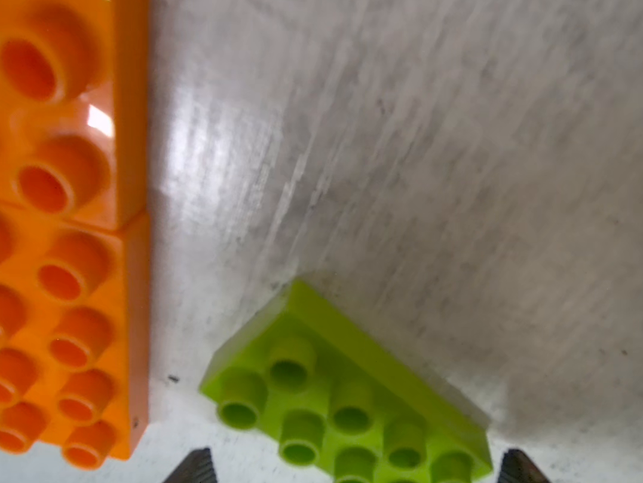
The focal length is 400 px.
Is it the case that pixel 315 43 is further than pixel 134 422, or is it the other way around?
pixel 134 422

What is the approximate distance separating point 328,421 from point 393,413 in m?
0.015

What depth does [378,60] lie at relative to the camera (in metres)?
0.066

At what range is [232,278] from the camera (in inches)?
3.48

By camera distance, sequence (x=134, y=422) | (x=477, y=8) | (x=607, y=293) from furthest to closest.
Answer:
1. (x=134, y=422)
2. (x=607, y=293)
3. (x=477, y=8)

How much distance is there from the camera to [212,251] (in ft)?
0.280

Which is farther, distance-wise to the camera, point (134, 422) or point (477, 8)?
point (134, 422)

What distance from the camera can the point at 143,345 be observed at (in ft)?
0.307

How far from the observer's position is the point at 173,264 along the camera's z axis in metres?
0.087

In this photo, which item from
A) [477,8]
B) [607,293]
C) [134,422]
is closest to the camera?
[477,8]

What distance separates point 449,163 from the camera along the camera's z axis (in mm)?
72

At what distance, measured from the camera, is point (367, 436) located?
90mm

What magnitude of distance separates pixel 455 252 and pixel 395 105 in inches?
1.17

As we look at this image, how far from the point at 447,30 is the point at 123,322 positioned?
0.077m

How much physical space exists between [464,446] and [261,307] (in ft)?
0.180

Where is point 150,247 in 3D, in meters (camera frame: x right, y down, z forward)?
(-0.034, 0.001, 0.083)

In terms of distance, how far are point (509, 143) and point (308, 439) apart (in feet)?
0.223

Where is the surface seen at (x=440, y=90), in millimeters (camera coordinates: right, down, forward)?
(20, -23, 66)

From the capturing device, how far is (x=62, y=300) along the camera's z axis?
7.4 centimetres

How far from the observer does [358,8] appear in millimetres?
63

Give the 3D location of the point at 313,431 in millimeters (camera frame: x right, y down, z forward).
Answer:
(-1, 39, 87)

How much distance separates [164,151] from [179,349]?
4.6cm
